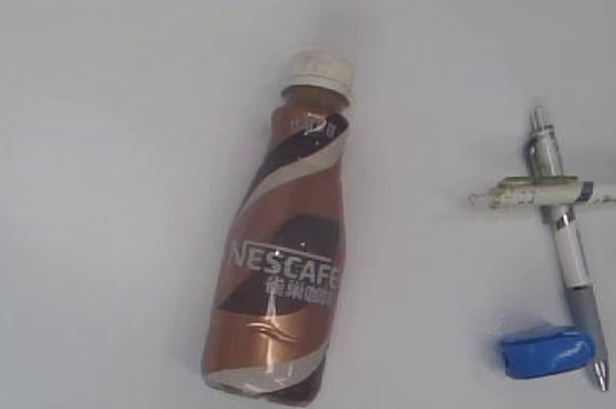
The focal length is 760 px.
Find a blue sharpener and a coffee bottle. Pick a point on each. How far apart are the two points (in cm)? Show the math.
Blue sharpener: pixel (542, 351), depth ≈ 36.0 cm
Coffee bottle: pixel (282, 257), depth ≈ 33.7 cm
Difference in the image plane ≈ 13.2 cm
Depth difference = 36.0 - 33.7 = 2.3 cm
Total distance = √(difference in the image plane² + depth difference²) = √(13.2² + 2.3²) = 13.4 cm
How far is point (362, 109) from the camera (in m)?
0.40
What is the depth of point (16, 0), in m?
0.39
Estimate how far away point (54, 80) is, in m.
0.39
